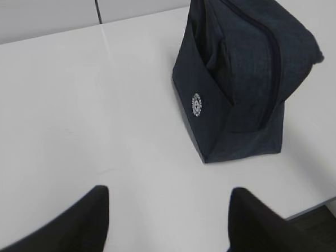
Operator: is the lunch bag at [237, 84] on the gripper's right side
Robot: Yes.
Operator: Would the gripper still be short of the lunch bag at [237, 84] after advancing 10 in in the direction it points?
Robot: No.
